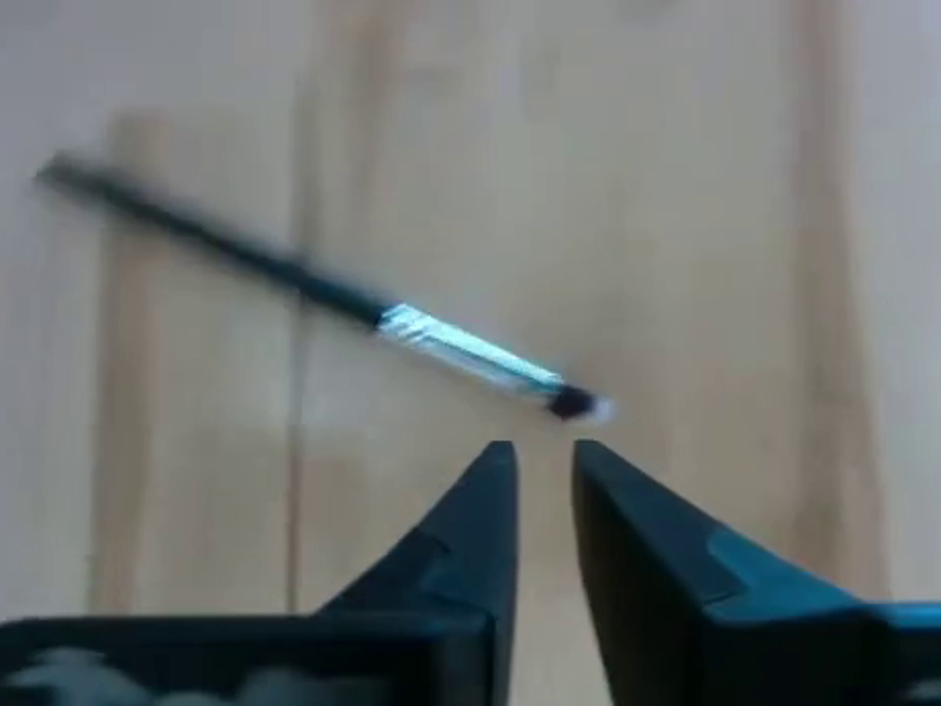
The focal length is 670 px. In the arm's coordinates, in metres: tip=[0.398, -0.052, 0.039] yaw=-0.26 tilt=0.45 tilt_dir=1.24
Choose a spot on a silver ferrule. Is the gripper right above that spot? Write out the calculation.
Silver ferrule: pixel (407, 327)
Going straight down, the gripper lands at: (526, 457)
Error right in the image ≈ -0.029 m
Error up in the image ≈ 0.031 m
Image right, in the arm's axes = (cos(yaw), sin(yaw)) = (cos(-0.26), sin(-0.26)) = (0.966, -0.257)
Image up, in the arm's axes = (-sin(yaw), cos(yaw)) = (0.257, 0.966)
Move = error right · image right + error up · image up = -0.029 · (0.966, -0.257) + 0.031 · (0.257, 0.966) = (-0.020, 0.037) m
Target = tip + move = (0.398, -0.052) + (-0.020, 0.037) = (0.378, -0.015) m
Distance to move = √((-0.020)² + 0.037²) = 0.042 m
Lined up (within 0.02 m)? 0.042 ≥ 0.02, so no
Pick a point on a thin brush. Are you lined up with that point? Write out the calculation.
Thin brush: pixel (98, 184)
Going straight down, the gripper lands at: (526, 457)
Error right in the image ≈ -0.102 m
Error up in the image ≈ 0.064 m
Image right, in the arm's axes = (cos(yaw), sin(yaw)) = (cos(-0.26), sin(-0.26)) = (0.966, -0.257)
Image up, in the arm's axes = (-sin(yaw), cos(yaw)) = (0.257, 0.966)
Move = error right · image right + error up · image up = -0.102 · (0.966, -0.257) + 0.064 · (0.257, 0.966) = (-0.082, 0.088) m
Target = tip + move = (0.398, -0.052) + (-0.082, 0.088) = (0.316, 0.036) m
Distance to move = √((-0.082)² + 0.088²) = 0.120 m
Lined up (within 0.02 m)? 0.120 ≥ 0.02, so no
